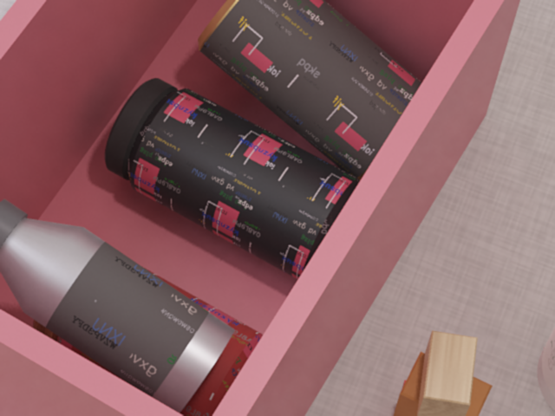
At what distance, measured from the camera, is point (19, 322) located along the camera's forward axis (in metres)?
0.637

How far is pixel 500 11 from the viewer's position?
719mm

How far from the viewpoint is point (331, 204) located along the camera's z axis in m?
0.776

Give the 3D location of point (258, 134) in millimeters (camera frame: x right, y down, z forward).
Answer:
(-10, -40, 800)

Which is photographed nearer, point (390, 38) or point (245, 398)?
point (245, 398)

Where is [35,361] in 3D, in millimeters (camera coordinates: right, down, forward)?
(-103, 66, 630)

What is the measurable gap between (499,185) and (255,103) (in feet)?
0.494

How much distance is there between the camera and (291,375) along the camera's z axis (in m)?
0.682

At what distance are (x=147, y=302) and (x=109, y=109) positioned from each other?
0.199 metres

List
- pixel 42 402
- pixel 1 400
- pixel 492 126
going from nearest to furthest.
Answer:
pixel 42 402, pixel 1 400, pixel 492 126

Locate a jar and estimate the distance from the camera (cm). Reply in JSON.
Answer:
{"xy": [227, 174], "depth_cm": 78.6}

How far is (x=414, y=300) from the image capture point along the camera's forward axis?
0.826 metres

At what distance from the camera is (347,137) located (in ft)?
2.634

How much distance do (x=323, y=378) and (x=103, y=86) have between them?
0.205 metres

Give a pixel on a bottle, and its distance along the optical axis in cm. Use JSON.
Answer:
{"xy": [109, 307], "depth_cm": 68.7}

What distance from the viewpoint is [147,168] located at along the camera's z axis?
2.622 feet

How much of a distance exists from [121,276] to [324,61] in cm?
17.9

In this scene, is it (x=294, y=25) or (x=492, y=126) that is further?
(x=492, y=126)

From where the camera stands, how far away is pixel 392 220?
73.3 cm
